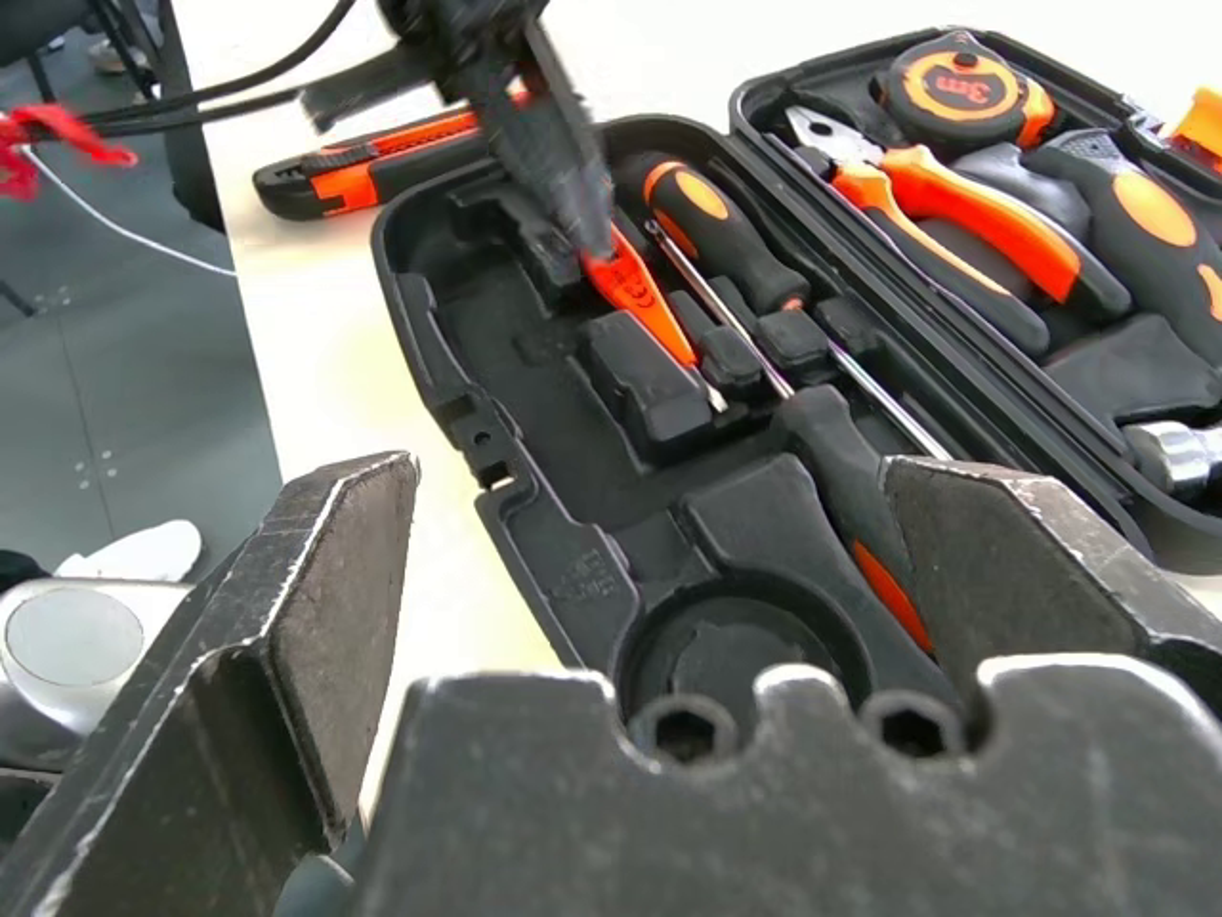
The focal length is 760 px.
How wide does the long black-and-orange-handled screwdriver seen at column 707, row 224 measure? Use a full sentence. For the long black-and-orange-handled screwdriver seen at column 707, row 224, the width is 0.9 in.
